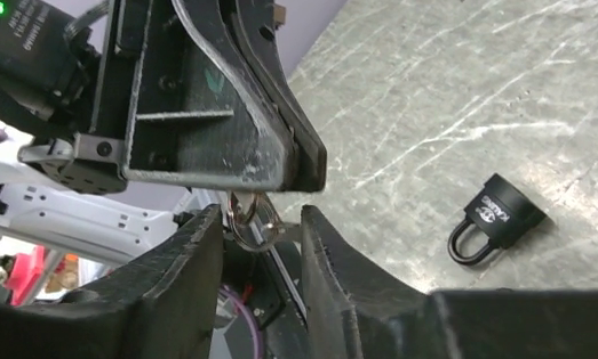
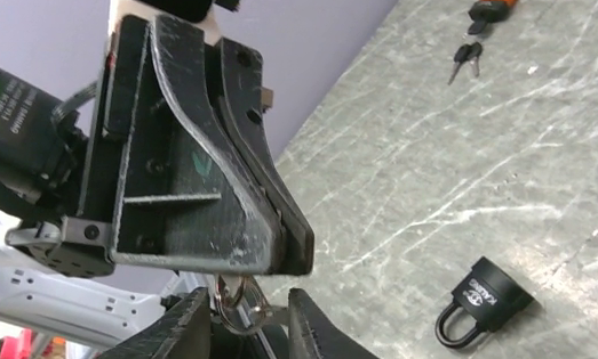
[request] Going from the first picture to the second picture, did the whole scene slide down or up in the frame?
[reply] down
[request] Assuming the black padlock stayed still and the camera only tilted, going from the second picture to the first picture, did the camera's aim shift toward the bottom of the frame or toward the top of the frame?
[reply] toward the bottom of the frame
